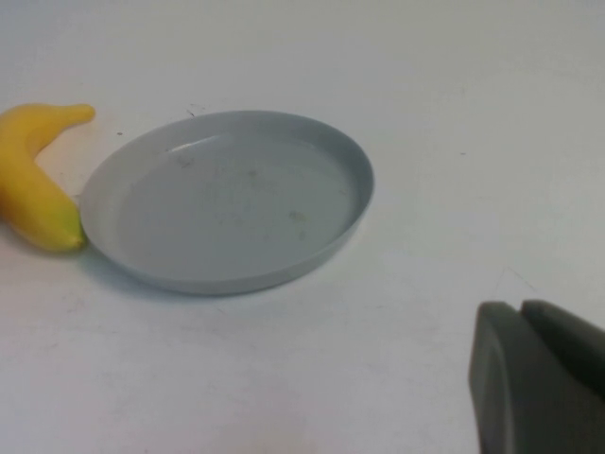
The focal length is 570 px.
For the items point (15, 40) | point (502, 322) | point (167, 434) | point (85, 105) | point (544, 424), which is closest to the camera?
point (544, 424)

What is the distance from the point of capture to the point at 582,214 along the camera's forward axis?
381 millimetres

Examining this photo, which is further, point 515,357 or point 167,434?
point 167,434

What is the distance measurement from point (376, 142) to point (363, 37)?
0.212 metres

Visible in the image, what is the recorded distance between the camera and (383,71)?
0.555m

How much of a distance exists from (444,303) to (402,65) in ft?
1.036

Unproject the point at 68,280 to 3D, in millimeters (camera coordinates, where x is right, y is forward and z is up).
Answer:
(-140, 348, -25)

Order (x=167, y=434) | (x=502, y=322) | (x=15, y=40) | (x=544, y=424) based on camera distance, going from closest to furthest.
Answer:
1. (x=544, y=424)
2. (x=502, y=322)
3. (x=167, y=434)
4. (x=15, y=40)

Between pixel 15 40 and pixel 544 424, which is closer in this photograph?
pixel 544 424

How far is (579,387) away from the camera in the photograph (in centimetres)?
8.3

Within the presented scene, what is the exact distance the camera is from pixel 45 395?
285 millimetres

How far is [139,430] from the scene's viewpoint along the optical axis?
26.9 cm

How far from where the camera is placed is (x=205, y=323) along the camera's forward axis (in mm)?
318

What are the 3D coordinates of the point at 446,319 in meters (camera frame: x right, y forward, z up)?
(0.080, 0.315, -0.044)

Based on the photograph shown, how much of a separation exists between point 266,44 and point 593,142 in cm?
33.7

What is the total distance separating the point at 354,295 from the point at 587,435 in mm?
261

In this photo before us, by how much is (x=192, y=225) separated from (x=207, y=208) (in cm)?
2.0

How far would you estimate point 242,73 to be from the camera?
56.1 centimetres

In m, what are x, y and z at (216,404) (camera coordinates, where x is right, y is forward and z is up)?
(-0.041, 0.278, -0.080)

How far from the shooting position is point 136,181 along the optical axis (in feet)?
1.371

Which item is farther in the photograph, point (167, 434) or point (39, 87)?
point (39, 87)

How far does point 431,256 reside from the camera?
353 mm

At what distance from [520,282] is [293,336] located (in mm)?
137
